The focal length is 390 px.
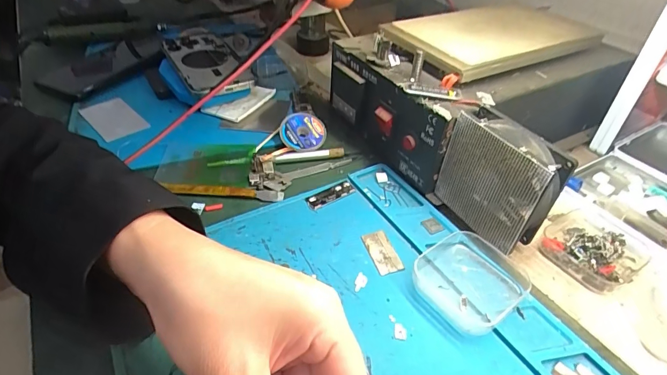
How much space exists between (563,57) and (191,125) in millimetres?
362

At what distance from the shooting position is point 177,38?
0.510 m

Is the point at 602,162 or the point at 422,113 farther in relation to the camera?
the point at 602,162

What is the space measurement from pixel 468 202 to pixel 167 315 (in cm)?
22.5

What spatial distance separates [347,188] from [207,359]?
20.7cm

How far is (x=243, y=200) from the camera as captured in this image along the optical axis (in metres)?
0.337

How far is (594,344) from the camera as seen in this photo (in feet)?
0.809

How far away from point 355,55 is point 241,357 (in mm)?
278

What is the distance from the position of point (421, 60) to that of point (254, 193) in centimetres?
17.4

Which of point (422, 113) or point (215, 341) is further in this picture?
point (422, 113)

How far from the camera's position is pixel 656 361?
24.3cm

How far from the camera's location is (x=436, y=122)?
0.963 ft

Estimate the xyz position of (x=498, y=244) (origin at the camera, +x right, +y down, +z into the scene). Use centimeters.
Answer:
(12.0, 4.1, 28.7)

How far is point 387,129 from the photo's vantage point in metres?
0.343

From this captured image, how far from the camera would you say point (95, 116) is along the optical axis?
425 mm

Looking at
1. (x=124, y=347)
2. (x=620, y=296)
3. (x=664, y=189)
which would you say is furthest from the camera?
(x=664, y=189)

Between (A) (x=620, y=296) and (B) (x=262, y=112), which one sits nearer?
(A) (x=620, y=296)

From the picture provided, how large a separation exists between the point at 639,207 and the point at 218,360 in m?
0.358

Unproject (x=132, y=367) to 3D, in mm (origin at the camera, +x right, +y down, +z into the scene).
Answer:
(-115, 103, 225)

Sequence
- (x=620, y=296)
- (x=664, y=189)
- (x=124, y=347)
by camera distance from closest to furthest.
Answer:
(x=124, y=347) → (x=620, y=296) → (x=664, y=189)

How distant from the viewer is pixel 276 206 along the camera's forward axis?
0.326m

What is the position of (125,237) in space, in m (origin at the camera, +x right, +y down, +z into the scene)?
(-0.098, 0.024, 0.185)

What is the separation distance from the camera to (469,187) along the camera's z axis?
0.298 meters
